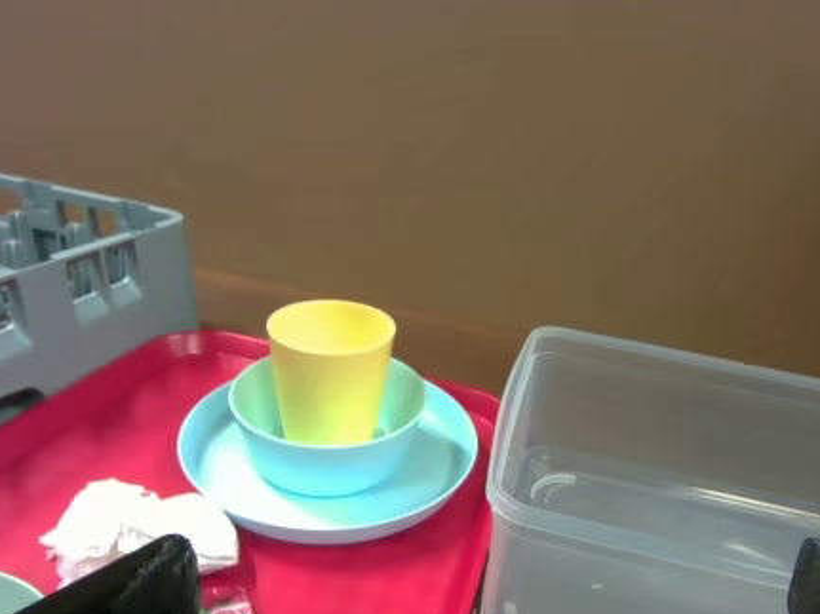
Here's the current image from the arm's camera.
Please estimate how far the yellow cup lies ahead of the gripper tips along its pointing axis. I need it in cm. Digits only.
27.8

Are my fingertips within 13 cm of the blue plate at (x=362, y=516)? Reply YES or NO.
NO

Could you tell me how far to the left or right the yellow cup is from the fingers in cm?
left: 10.4

